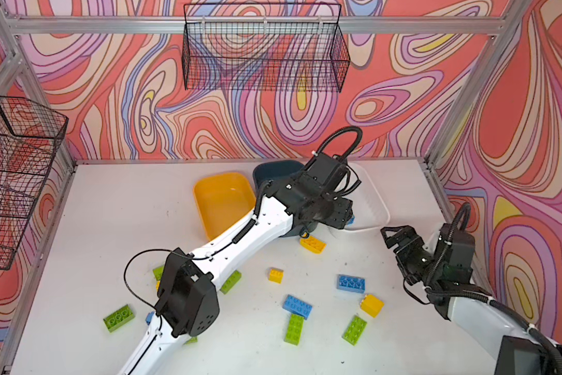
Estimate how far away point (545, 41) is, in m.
0.830
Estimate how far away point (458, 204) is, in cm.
115.4
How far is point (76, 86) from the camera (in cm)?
107.0
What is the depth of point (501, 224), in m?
0.964
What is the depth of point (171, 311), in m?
0.612
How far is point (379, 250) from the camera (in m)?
1.024
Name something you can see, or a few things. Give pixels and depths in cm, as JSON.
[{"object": "yellow lego", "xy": [371, 304], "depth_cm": 90.9}]
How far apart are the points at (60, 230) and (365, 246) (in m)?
0.850
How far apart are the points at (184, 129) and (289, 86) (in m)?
0.350
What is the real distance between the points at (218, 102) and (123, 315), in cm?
64.5
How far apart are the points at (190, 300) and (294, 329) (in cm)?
39.2
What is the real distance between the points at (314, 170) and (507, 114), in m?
0.556
